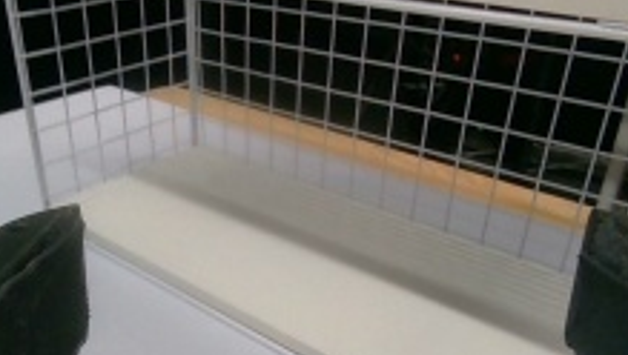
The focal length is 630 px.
Of the spot at x=508, y=336 and the spot at x=10, y=293, the one sitting further away is the spot at x=508, y=336.
In this image, the depth of the spot at x=67, y=227 is roughly 8.7 cm.
From where the picture was taken, the spot at x=299, y=219 is about 44.0 cm away.
The depth of the spot at x=331, y=284 is 37.0 cm.
Measured from the camera, the farther of the spot at x=81, y=313 and the spot at x=457, y=187 is the spot at x=457, y=187.
